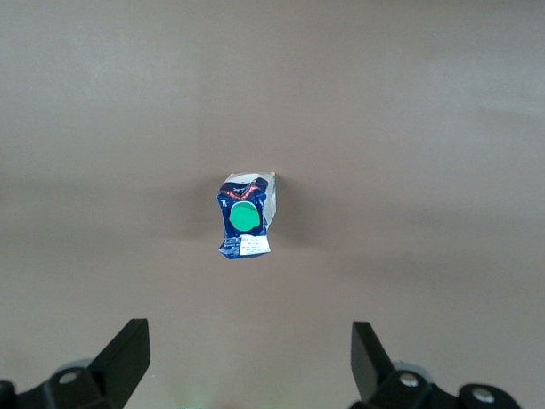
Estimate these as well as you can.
| greater camera distance (the surface at (x=411, y=274), the surface at (x=403, y=401)) | surface at (x=411, y=274) |
| direct distance the surface at (x=57, y=29)–the surface at (x=147, y=268) (inches) | 16 |
| lens-to-surface at (x=17, y=158) distance (inches) | 23 |
| sensor-to-surface at (x=147, y=268) distance (inches) | 24 |
